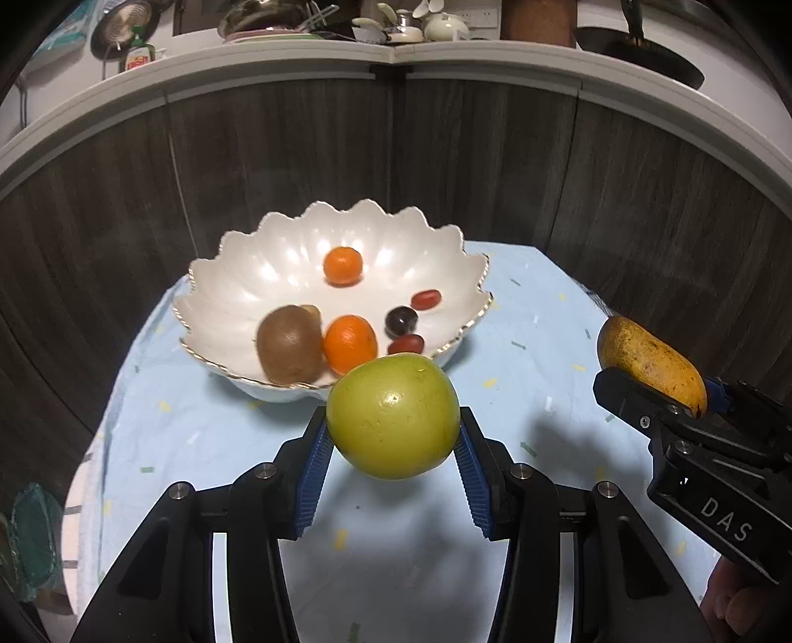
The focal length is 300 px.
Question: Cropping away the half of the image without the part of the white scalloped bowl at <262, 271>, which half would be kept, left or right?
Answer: left

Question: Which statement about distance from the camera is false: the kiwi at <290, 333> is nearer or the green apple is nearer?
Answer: the kiwi is nearer

